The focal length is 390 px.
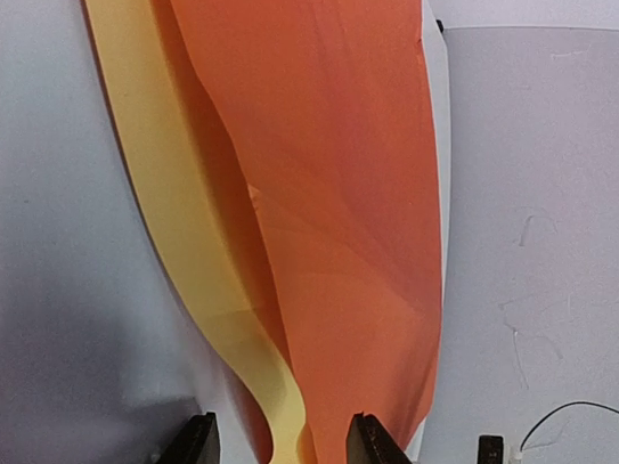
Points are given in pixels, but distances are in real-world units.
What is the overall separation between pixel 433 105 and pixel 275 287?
1.105 feet

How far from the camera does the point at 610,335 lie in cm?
42.2

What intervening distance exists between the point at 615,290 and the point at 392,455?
1.764 ft

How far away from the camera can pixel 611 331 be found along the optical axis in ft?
1.382

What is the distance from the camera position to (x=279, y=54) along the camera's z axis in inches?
4.16

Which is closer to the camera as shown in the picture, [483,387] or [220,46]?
[220,46]

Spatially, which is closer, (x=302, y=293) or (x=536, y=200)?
(x=302, y=293)

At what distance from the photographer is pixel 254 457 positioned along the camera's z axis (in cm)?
11.2

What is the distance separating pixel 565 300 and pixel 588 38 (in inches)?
15.00

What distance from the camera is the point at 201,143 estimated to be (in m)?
0.081

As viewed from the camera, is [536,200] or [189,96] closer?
[189,96]

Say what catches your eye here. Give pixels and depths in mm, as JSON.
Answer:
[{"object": "paper", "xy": [320, 195], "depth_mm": 130}]

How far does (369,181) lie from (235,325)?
0.106m

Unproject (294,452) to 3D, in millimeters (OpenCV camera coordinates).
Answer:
(-5, 80, 126)

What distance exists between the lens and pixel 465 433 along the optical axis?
0.518 meters

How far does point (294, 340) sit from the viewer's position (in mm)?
117

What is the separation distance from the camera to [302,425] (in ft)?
0.414

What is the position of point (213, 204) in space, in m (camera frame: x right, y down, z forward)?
(-0.022, -0.006, 0.086)
